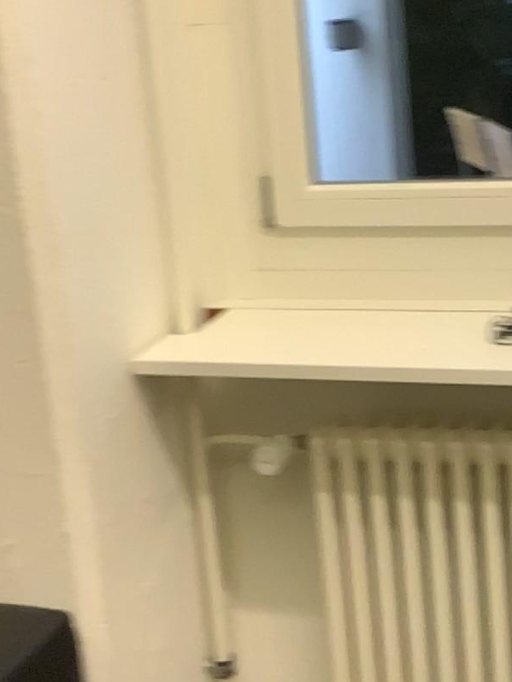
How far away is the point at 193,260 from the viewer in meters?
2.30

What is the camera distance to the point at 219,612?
238cm

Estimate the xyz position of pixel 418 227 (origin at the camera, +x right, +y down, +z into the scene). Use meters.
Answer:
(0.27, -0.19, 2.26)

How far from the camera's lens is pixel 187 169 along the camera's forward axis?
2230 mm

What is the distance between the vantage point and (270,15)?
2.27m

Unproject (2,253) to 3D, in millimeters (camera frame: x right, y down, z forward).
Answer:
(-349, -121, 1924)

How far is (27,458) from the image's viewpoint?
2006mm

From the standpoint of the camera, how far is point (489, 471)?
6.94ft

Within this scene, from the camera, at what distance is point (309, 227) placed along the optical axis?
233 cm

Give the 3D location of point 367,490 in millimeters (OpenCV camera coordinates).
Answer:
(180, 242, 2217)

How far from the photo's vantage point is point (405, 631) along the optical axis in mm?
2250

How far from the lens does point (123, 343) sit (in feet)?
6.68
